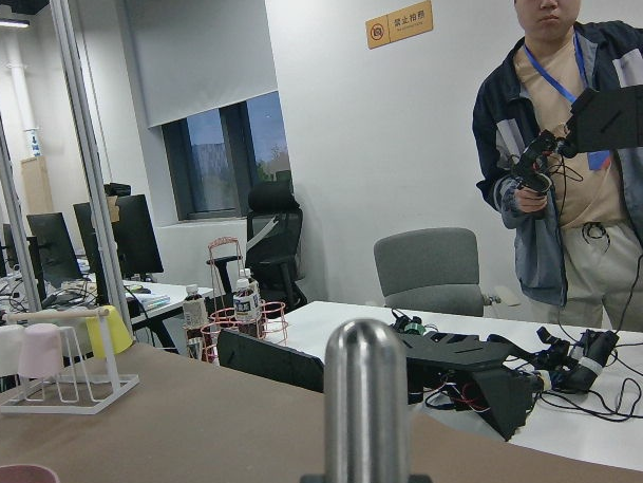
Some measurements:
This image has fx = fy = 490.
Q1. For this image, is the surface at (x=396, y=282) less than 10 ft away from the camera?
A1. Yes.

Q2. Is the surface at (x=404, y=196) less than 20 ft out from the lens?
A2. Yes.

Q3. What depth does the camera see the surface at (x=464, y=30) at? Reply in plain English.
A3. The distance from the camera to the surface at (x=464, y=30) is 7.6 ft.

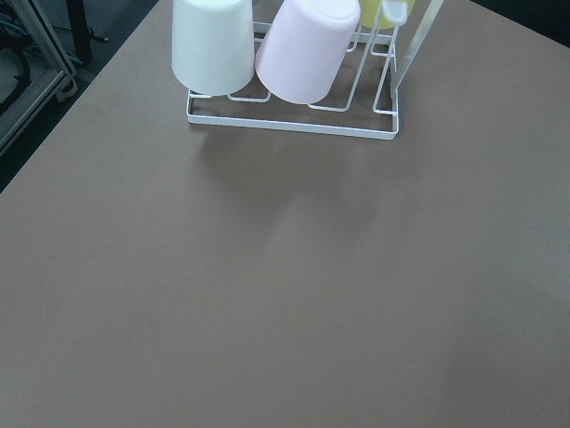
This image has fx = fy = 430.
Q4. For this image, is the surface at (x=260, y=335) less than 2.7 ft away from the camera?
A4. Yes.

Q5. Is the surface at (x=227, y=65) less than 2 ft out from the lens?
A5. Yes.

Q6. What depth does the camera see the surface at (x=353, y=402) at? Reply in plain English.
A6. The distance from the camera to the surface at (x=353, y=402) is 1.3 ft.

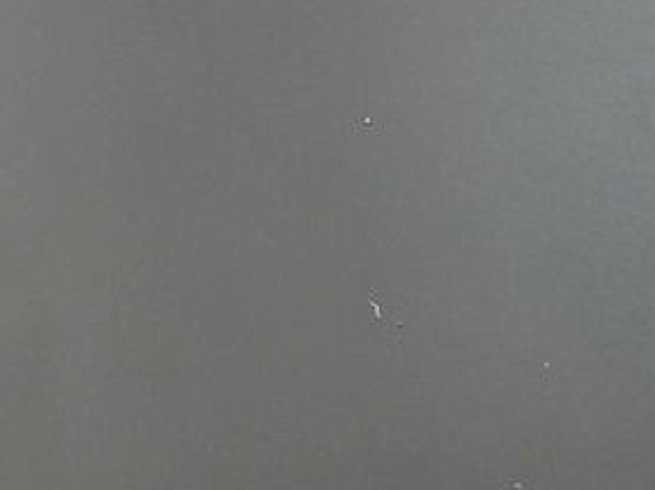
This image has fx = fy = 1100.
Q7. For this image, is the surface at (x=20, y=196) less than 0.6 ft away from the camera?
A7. No.

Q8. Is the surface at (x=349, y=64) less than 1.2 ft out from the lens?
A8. No.

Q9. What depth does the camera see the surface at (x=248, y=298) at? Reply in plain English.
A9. The distance from the camera to the surface at (x=248, y=298) is 1.4 ft.

